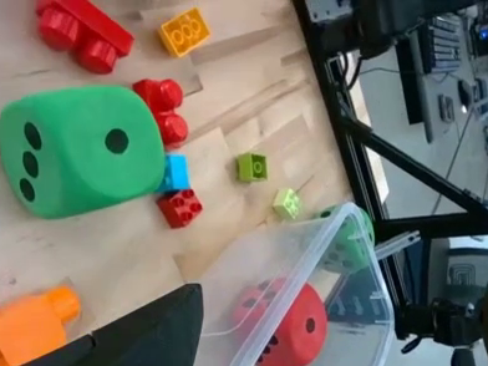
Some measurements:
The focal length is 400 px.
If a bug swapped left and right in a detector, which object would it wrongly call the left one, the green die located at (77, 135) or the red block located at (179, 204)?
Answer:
the red block
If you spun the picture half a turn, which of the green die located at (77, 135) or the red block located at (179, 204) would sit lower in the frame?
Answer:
the green die
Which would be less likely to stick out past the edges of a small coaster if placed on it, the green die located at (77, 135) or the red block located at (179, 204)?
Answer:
the red block
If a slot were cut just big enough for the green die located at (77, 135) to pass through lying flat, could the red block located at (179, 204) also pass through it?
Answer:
yes
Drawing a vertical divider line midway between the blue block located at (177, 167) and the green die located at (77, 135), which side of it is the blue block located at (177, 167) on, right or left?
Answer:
right
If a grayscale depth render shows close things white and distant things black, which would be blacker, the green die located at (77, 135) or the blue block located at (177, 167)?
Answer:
the blue block
